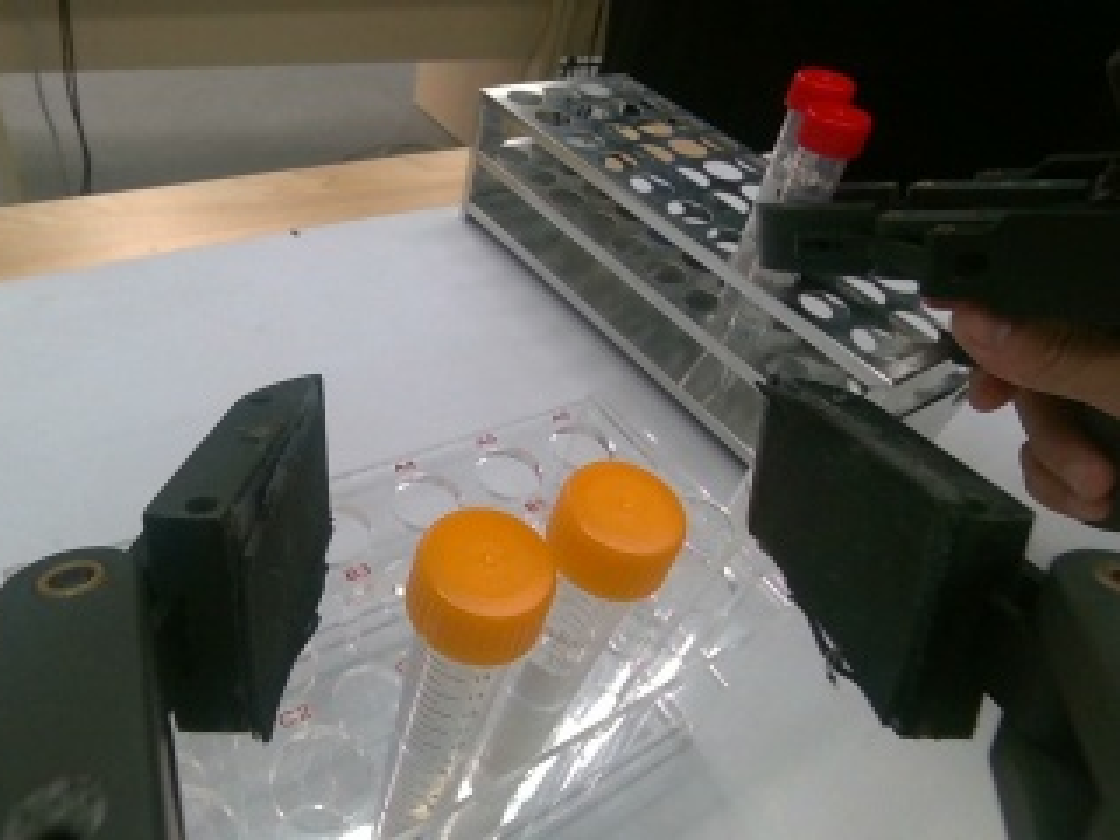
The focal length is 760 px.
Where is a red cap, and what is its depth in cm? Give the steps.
Position in the image: (838, 124)
Endpoints: (803, 119), (863, 139)
Apparent size = √((863 − 803)² + (139 − 119)²) = 63 px
Actual size ≈ 2.0 cm
Depth = focal length × actual size ÷ apparent size = 760 × 2.0 ÷ 63 = 24.1 cm
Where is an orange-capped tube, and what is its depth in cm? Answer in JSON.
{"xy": [484, 579], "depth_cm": 10.6}
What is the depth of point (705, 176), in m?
0.340
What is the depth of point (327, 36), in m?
1.490
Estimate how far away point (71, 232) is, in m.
0.395
